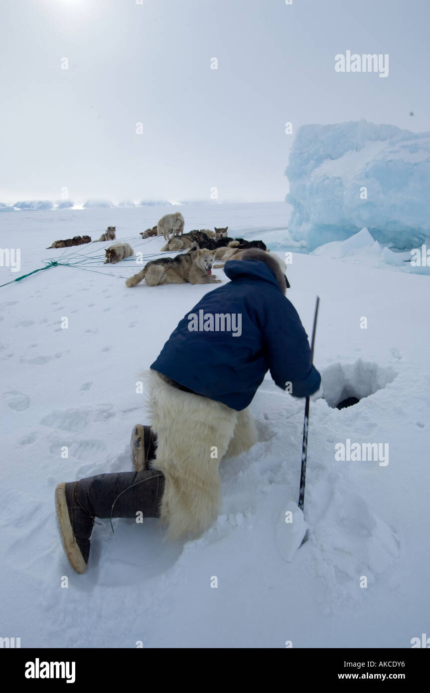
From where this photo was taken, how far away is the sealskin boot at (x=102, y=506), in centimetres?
about 130.2 cm
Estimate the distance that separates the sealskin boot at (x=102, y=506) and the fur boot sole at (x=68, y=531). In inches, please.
about 5.0 in
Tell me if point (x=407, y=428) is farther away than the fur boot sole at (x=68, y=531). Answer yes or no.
yes
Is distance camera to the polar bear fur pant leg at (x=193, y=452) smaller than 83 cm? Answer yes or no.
no
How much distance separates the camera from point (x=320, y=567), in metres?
about 1.231 m
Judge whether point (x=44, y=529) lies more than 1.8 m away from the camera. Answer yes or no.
no
